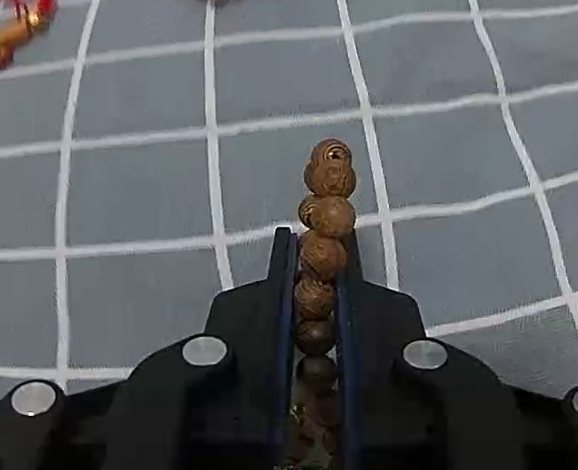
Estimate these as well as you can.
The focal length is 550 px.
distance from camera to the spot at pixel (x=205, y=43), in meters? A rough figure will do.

Close to 0.19m.

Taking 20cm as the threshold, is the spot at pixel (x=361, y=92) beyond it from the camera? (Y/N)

N

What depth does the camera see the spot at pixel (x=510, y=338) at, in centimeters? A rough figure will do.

I'd say 14cm.

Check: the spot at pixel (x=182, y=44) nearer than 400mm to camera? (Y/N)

Y

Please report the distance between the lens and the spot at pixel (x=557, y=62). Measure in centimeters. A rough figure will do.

Close to 17cm.

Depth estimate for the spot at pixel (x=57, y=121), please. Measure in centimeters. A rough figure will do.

The camera is 18cm from the spot at pixel (x=57, y=121).

